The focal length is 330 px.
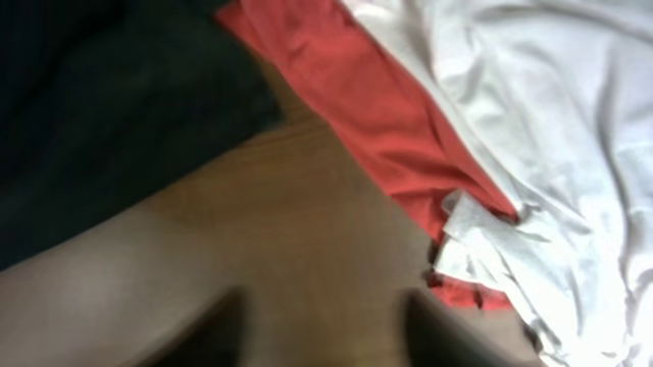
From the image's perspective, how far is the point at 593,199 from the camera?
0.26 metres

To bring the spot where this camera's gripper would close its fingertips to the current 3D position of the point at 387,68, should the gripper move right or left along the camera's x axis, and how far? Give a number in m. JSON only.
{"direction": "right", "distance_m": 0.047}

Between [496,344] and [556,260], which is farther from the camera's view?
[496,344]

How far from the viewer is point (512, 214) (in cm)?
27.7

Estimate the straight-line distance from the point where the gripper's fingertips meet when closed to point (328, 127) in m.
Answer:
0.19

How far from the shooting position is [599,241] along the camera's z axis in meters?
0.27

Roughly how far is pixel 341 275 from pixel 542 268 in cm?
17.2

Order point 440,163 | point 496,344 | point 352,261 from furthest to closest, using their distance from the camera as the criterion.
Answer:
point 496,344 → point 352,261 → point 440,163

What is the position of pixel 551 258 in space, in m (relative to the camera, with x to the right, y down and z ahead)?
(0.189, 0.063, 0.272)

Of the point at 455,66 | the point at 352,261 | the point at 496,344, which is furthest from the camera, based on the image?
the point at 496,344

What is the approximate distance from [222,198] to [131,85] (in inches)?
4.52

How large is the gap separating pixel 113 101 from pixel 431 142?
0.839ft

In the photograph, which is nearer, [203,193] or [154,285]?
[203,193]

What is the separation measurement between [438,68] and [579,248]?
18.8 cm

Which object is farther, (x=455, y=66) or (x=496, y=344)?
(x=496, y=344)

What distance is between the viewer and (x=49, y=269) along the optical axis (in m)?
0.33

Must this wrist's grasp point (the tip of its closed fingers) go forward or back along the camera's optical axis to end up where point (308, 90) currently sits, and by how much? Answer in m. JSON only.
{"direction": "forward", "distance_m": 0.156}

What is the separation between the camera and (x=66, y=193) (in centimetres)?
29.4

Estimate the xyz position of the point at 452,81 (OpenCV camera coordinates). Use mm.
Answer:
(96, -76, 245)

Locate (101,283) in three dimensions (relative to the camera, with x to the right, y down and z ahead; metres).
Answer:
(-0.224, 0.102, 0.331)

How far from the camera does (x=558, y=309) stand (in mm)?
291

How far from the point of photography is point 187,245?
310 mm

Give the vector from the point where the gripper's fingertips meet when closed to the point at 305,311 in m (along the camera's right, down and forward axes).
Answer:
(-0.018, 0.095, 0.237)

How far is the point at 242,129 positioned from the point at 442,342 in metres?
0.23

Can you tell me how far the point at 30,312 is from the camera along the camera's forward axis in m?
0.35

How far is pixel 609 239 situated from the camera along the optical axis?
27.0 centimetres

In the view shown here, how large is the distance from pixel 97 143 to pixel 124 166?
0.093 feet
